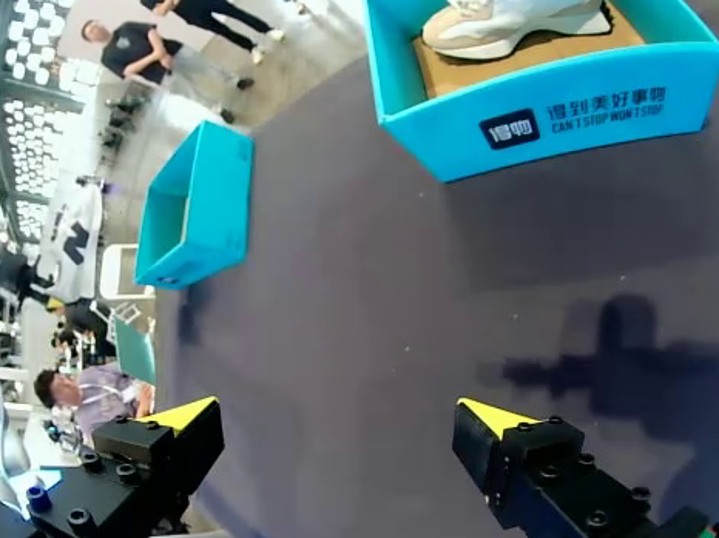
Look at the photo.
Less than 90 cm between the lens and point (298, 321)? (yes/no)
yes
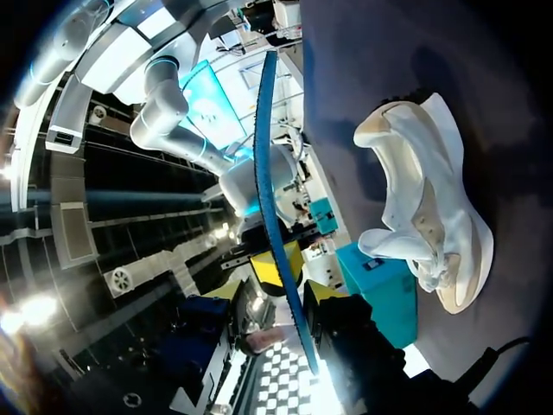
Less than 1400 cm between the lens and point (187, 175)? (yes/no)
yes
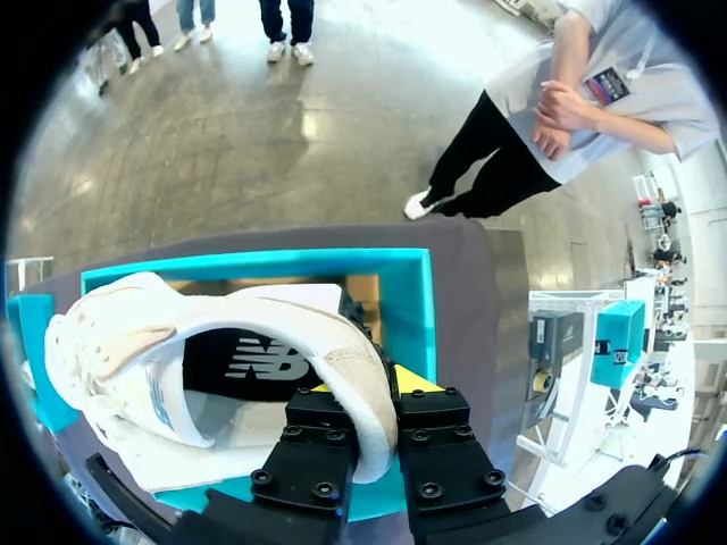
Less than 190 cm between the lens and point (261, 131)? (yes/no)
yes
